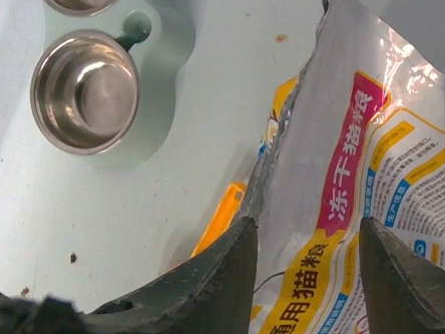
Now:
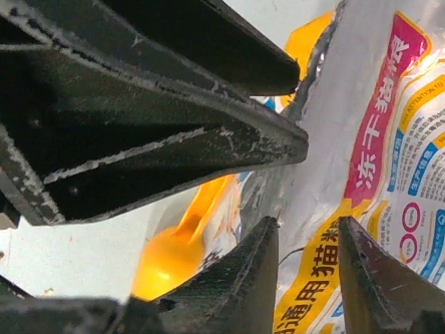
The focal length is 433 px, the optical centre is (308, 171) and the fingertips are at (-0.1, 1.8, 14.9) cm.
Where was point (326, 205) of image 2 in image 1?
[300, 235]
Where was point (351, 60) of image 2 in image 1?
[316, 113]
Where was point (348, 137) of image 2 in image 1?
[317, 177]
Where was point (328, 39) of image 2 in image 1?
[293, 98]
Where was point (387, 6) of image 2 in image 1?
[345, 67]
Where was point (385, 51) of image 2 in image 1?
[348, 103]
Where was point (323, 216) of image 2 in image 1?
[298, 244]
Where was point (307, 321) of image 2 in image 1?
out of view
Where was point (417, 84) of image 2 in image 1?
[383, 130]
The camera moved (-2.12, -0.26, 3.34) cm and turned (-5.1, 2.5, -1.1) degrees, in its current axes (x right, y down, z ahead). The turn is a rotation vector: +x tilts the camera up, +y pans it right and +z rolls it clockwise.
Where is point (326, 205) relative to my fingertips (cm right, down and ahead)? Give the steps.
In image 1: (300, 235)
Lens distortion: small
Corrected for the turn = (300, 235) rotated by (5.1, -2.5, 1.1) degrees = (280, 196)
Parallax in x = 280 - 326 = -46 px
Pixels from centre = 280 - 308 = -28 px
Depth = (focal length * move right - pixels from centre * move ahead) / parallax = (433 * (-2.12) - (-28) * 3.34) / (-46) = (-917.96 - (-93.52)) / (-46) = -824.44 / (-46) = 17.9 cm
Right of the camera = (x - centre x) * depth / focal length = (326 - 308) * 17.9 / 433 = 0.7 cm
Down from the camera = (y - centre y) * depth / focal length = (205 - 171) * 17.9 / 433 = 1.4 cm
From the fingertips = (right, down, depth) - fingertips = (0.7, 1.4, 17.9) - (-0.1, 1.8, 14.9) = (0.8, -0.4, 3.0) cm
Would closing now pinch that exact spot? no
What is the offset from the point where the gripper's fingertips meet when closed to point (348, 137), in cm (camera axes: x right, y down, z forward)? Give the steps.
In image 1: (317, 177)
Lens distortion: small
Corrected for the turn = (317, 177) rotated by (5.1, -2.5, 1.1) degrees = (298, 138)
Parallax in x = 298 - 348 = -50 px
Pixels from centre = 298 - 308 = -10 px
Depth = (focal length * move right - pixels from centre * move ahead) / parallax = (433 * (-2.12) - (-10) * 3.34) / (-50) = (-917.96 - (-33.4)) / (-50) = -884.56 / (-50) = 17.7 cm
Right of the camera = (x - centre x) * depth / focal length = (348 - 308) * 17.7 / 433 = 1.6 cm
Down from the camera = (y - centre y) * depth / focal length = (137 - 171) * 17.7 / 433 = -1.4 cm
From the fingertips = (right, down, depth) - fingertips = (1.6, -1.4, 17.7) - (-0.1, 1.8, 14.9) = (1.7, -3.2, 2.8) cm
Would closing now pinch that exact spot? no
